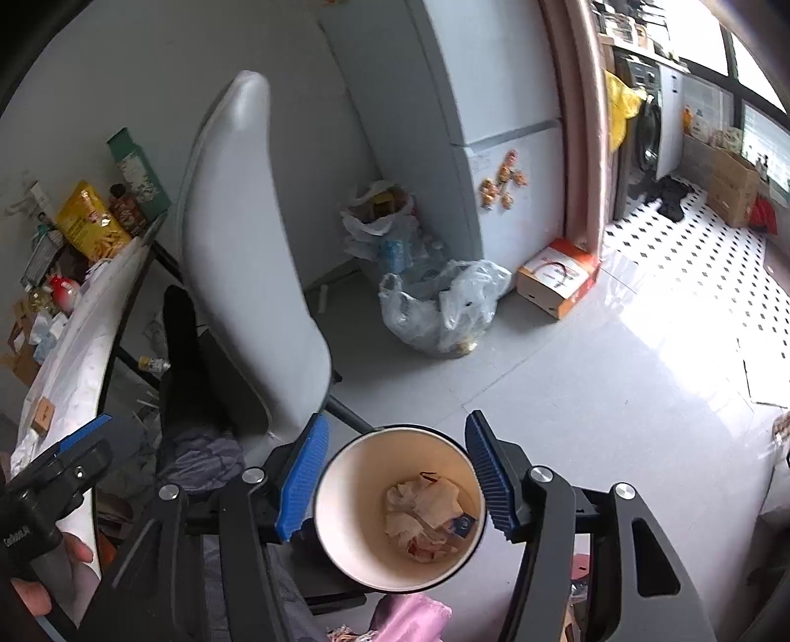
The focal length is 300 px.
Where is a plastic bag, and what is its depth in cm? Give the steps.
Pixel: (454, 310)
Opposite edges: (381, 308), (495, 308)
Size in the image = 495 - 381 = 114 px
Actual size ≈ 33.2 cm
Distance = focal length * actual size / size in the image = 300 * 33.2 / 114 = 87.4 cm
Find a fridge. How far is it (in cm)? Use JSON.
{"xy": [451, 83], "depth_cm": 46.6}
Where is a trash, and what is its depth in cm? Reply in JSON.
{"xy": [426, 518], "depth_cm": 49.7}
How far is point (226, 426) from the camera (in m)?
0.43
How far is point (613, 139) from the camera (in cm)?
69.7
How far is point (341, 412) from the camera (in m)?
0.61
